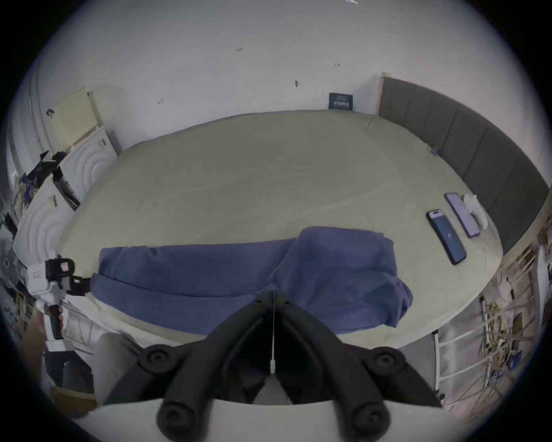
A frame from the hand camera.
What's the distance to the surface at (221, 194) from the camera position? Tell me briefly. 37.1 cm from the camera.
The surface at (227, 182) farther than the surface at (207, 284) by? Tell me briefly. 16.5 cm.
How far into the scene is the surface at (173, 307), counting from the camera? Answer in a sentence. It's 21.0 cm away.
